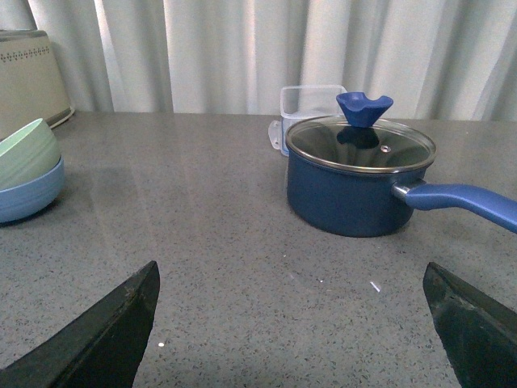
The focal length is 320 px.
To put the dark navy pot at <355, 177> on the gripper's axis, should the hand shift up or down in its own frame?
down
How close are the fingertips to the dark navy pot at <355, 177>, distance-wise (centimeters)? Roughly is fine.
24 cm
